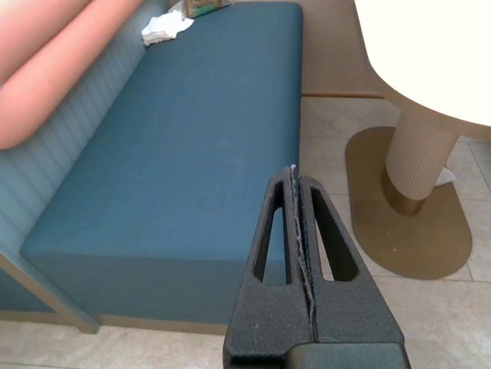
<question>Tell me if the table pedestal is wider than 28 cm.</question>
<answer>yep</answer>
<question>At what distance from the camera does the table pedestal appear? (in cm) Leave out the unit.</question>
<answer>119.4</answer>
